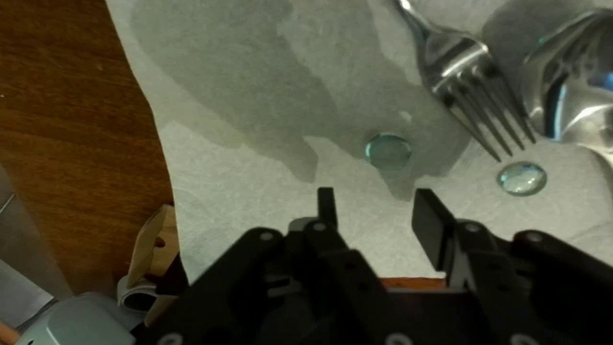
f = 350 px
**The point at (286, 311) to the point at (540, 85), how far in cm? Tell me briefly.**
Around 12.3 centimeters, point to point.

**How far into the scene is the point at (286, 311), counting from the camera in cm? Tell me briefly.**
Looks like 11.3 centimeters.

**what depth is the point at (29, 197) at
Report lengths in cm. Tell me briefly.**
Maybe 25.0 centimeters.

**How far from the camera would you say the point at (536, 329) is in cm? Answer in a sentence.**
Its depth is about 7.2 centimeters.

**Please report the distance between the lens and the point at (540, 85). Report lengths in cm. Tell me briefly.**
13.1 centimeters.

